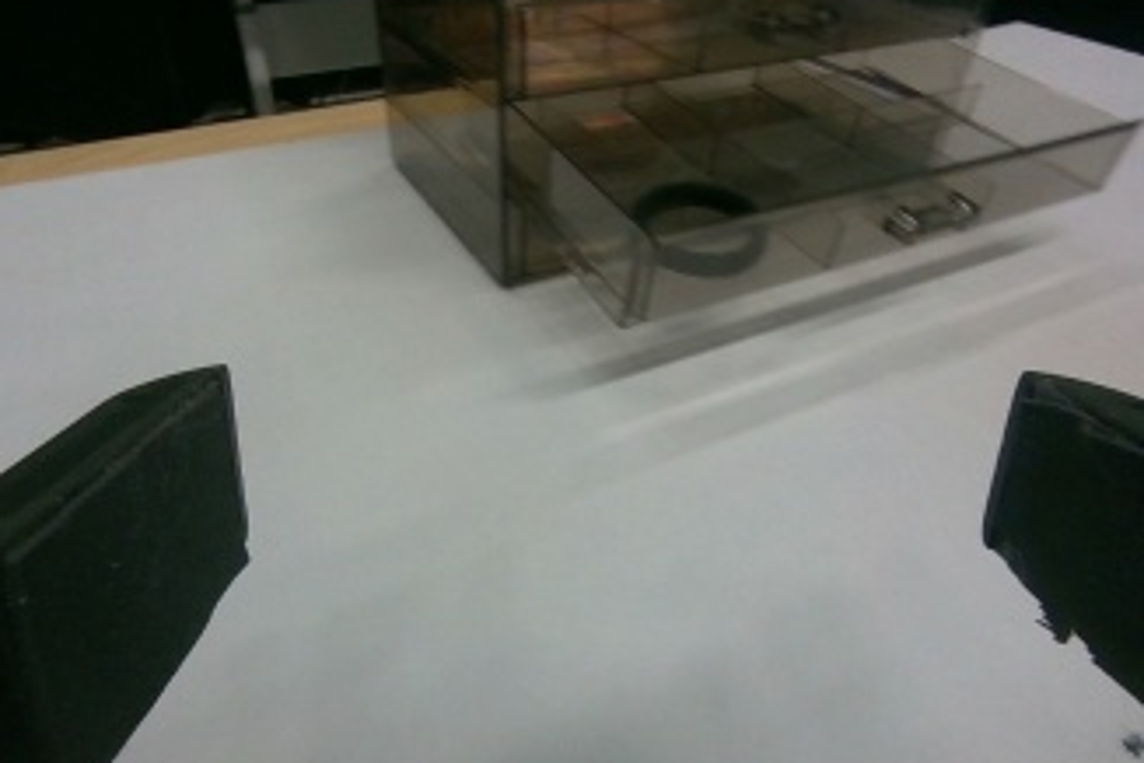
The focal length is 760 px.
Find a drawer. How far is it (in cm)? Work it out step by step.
Position in the image: (715, 183)
Edges: (527, 219), (1136, 129)
Span in the image = √((1136 - 527)² + (219 - 129)²) = 616 px
True span ≈ 23.1 cm
Depth = focal length · true span / span in the image = 760 · 23.1 / 616 = 28.5 cm
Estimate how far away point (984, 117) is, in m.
0.326
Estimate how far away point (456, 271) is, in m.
0.302
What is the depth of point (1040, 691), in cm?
16.9
